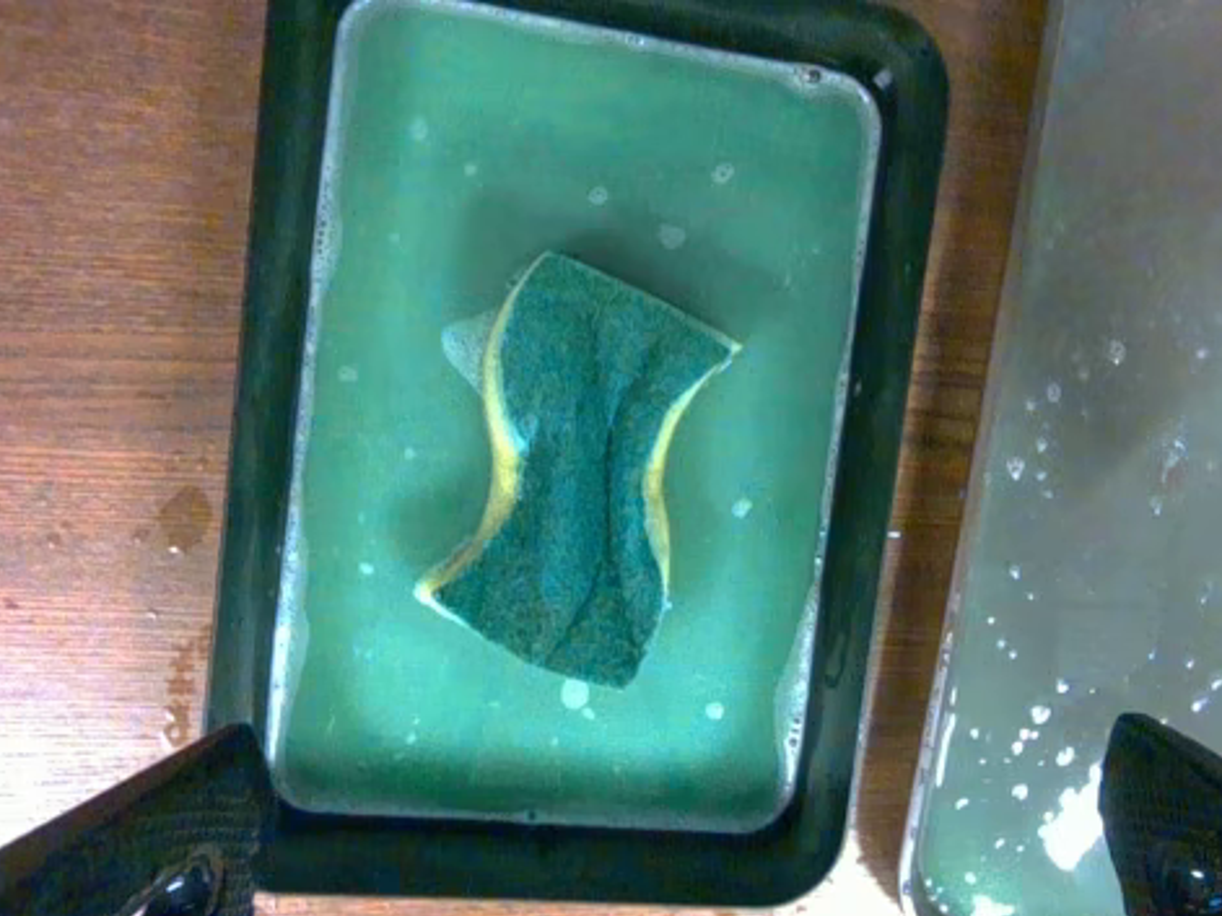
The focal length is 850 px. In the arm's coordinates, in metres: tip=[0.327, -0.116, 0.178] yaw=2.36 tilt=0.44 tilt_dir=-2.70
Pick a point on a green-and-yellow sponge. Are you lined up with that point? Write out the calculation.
Green-and-yellow sponge: pixel (574, 468)
Going straight down, the gripper lands at: (607, 552)
Error right in the picture ~ -0.010 m
Error up in the picture ~ 0.025 m
Picture right, in the arm's axes = (cos(yaw), sin(yaw)) = (cos(2.36), sin(2.36)) = (-0.710, 0.704)
Picture up, in the arm's axes = (-sin(yaw), cos(yaw)) = (-0.704, -0.710)
Move = error right * picture right + error up * picture up = -0.010 * (-0.710, 0.704) + 0.025 * (-0.704, -0.710) = (-0.011, -0.025) m
Target = tip + move = (0.327, -0.116) + (-0.011, -0.025) = (0.316, -0.141) m
Length of the move = sqrt((-0.011)**2 + (-0.025)**2) = 0.027 m
Lined up (within 0.02 m)? 0.027 >= 0.02, so no
